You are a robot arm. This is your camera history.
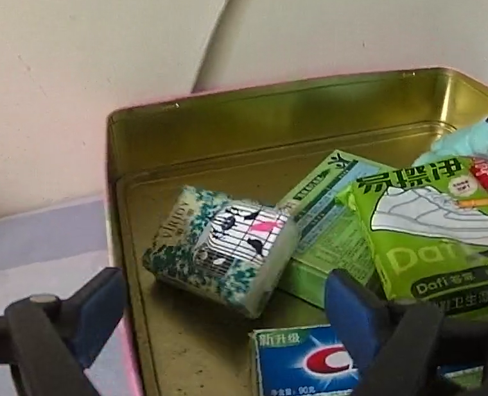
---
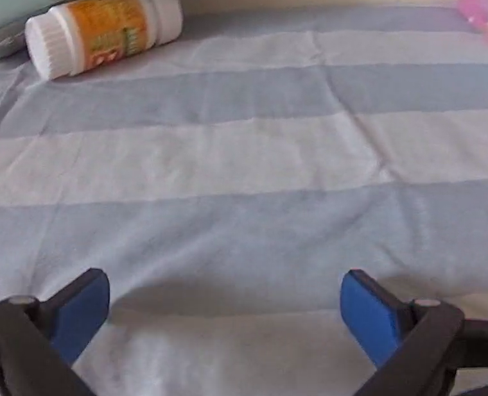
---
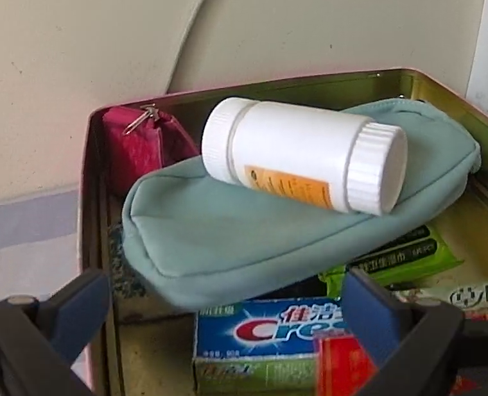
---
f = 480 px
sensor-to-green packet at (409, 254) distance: 0.269 meters
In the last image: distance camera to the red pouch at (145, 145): 0.314 meters
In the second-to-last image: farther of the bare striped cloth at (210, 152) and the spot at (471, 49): the spot at (471, 49)
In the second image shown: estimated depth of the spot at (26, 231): 0.200 meters
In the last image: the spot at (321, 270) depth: 0.252 meters
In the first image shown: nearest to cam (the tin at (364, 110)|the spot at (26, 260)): the spot at (26, 260)
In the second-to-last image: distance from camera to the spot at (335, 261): 0.178 meters
